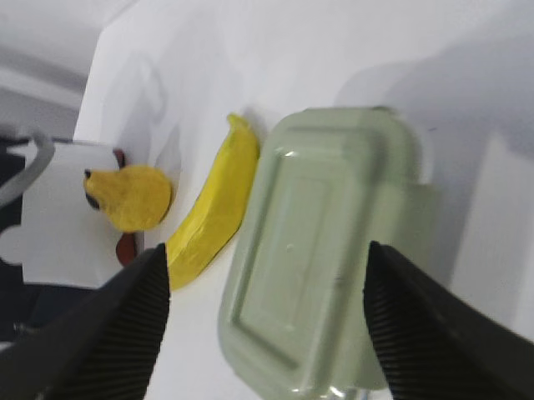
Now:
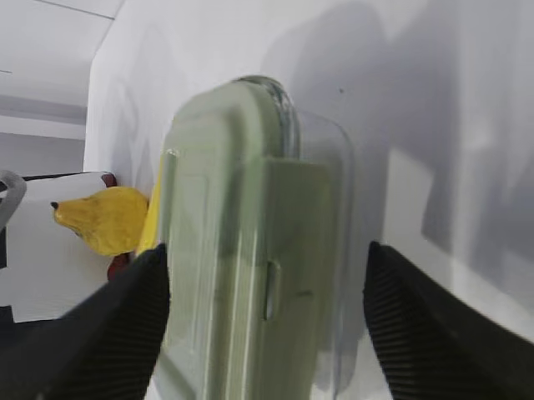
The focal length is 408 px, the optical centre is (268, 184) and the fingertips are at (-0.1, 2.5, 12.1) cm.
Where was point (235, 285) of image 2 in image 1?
[357, 277]
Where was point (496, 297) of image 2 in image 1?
out of view
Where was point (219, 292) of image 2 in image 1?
[341, 281]
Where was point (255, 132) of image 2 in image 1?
[397, 156]
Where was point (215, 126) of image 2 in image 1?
[349, 143]
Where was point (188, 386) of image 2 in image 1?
[281, 353]
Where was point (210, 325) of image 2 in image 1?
[325, 305]
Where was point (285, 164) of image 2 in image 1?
[418, 187]
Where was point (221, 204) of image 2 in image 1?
[352, 209]
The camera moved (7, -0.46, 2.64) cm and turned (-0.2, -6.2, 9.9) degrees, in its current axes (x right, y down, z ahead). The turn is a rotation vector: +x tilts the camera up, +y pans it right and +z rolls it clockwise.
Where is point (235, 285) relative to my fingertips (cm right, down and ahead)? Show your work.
Same point in image 1: (357, 277)
Lens distortion: small
Corrected for the turn = (357, 277) rotated by (0.2, 6.2, -9.9) degrees = (420, 257)
Parallax in x = 420 − 235 = 185 px
Pixels from centre = 420 − 268 = 152 px
Depth = (focal length × move right − pixels from centre × move ahead) ÷ parallax = (408 × 7 − 152 × 2.64) ÷ 185 = (2856 − 401.28) ÷ 185 = 2454.72 ÷ 185 = 13.3 cm
Right of the camera = (x − centre x) × depth ÷ focal length = (235 − 268) × 13.3 ÷ 408 = -1.1 cm
Down from the camera = (y − centre y) × depth ÷ focal length = (285 − 184) × 13.3 ÷ 408 = 3.3 cm
Offset = (right, down, depth) − fingertips = (-1.1, 3.3, 13.3) − (-0.1, 2.5, 12.1) = (-1.0, 0.8, 1.2) cm
Between the fingers? maybe
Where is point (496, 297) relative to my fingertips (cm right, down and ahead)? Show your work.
Same point in image 1: out of view, so can't triangulate
Depth by eye ≈ 11.8 cm
Right of the camera = (x − centre x) × depth ÷ focal length = (496 − 268) × 11.8 ÷ 408 = 6.6 cm
Down from the camera = (y − centre y) × depth ÷ focal length = (297 − 184) × 11.8 ÷ 408 = 3.3 cm
Offset = (right, down, depth) − fingertips = (6.6, 3.3, 11.8) − (-0.1, 2.5, 12.1) = (6.7, 0.8, -0.3) cm
Between the fingers? no
